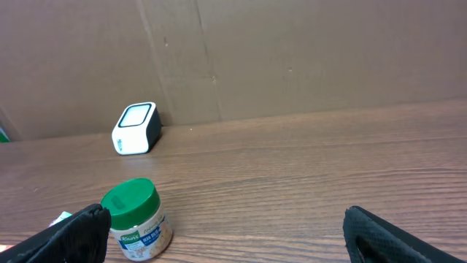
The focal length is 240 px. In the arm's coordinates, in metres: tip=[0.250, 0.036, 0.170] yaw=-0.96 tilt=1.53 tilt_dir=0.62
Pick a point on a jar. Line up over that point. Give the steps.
Jar: pixel (140, 226)
Spot straight below the gripper: below the picture
Offset right in the picture ≈ -0.130 m
Offset up in the picture ≈ 0.124 m
Picture right, in the arm's axes = (cos(yaw), sin(yaw)) = (cos(-0.96), sin(-0.96)) = (0.574, -0.819)
Picture up, in the arm's axes = (-sin(yaw), cos(yaw)) = (0.819, 0.574)
Move = offset right × picture right + offset up × picture up = -0.130 × (0.574, -0.819) + 0.124 × (0.819, 0.574) = (0.027, 0.178) m
Target = tip + move = (0.250, 0.036) + (0.027, 0.178) = (0.277, 0.214) m
Length of the move = √(0.027² + 0.178²) = 0.180 m
Lined up before moving (within 0.02 m)? 0.180 ≥ 0.02, so no
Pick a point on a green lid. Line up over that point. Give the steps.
Green lid: pixel (132, 201)
Spot straight below the gripper: below the picture
Offset right in the picture ≈ -0.138 m
Offset up in the picture ≈ 0.142 m
Picture right, in the arm's axes = (cos(yaw), sin(yaw)) = (cos(-0.96), sin(-0.96)) = (0.574, -0.819)
Picture up, in the arm's axes = (-sin(yaw), cos(yaw)) = (0.819, 0.574)
Move = offset right × picture right + offset up × picture up = -0.138 × (0.574, -0.819) + 0.142 × (0.819, 0.574) = (0.037, 0.195) m
Target = tip + move = (0.250, 0.036) + (0.037, 0.195) = (0.287, 0.231) m
Length of the move = √(0.037² + 0.195²) = 0.198 m
Lined up before moving (within 0.02 m)? 0.198 ≥ 0.02, so no
